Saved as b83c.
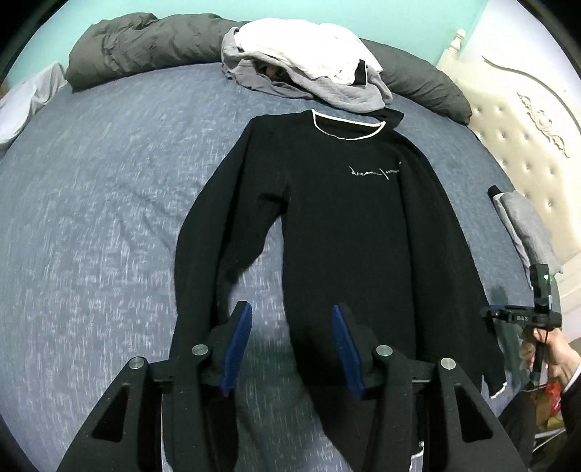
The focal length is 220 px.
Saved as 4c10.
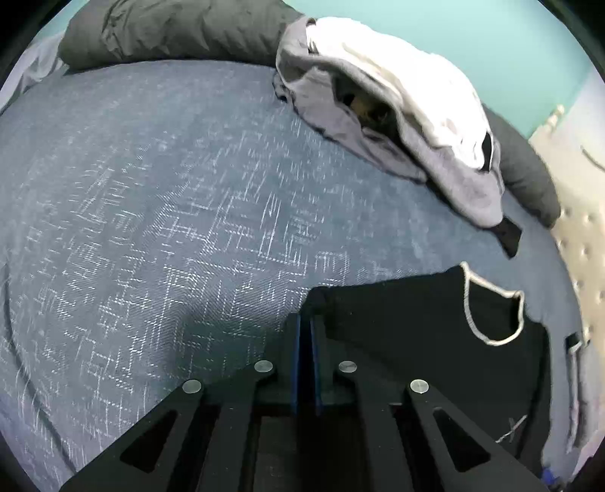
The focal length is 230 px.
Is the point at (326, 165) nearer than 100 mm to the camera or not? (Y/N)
N
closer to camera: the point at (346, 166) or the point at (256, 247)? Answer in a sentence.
In this photo, of the point at (346, 166) and the point at (256, 247), the one closer to the camera is the point at (256, 247).
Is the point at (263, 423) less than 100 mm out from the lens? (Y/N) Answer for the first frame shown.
N
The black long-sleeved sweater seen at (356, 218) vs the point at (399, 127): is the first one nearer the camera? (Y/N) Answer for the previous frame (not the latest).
Y
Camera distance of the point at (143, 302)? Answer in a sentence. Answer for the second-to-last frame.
The camera is separated from the point at (143, 302) by 194 mm.
